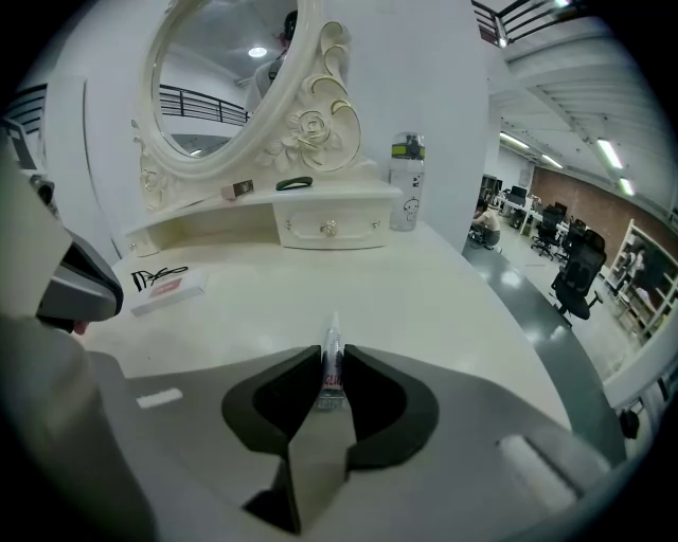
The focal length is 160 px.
Input: Does the point at (361, 205) or the point at (414, 219) sit farther from the camera?
Output: The point at (414, 219) is more distant.
Input: Please report how much more distance separates the camera from the point at (474, 250) than from the point at (321, 213). A rough figure will do.
Output: Just about 1714mm.
Input: From this vantage point, how far off is the point at (391, 201)? A rough figure will do.
Output: The camera is 200mm from the point at (391, 201).
Input: how far away is the point at (266, 198) from the camera in this shot
A rough figure will do.
Output: I'd say 197mm.
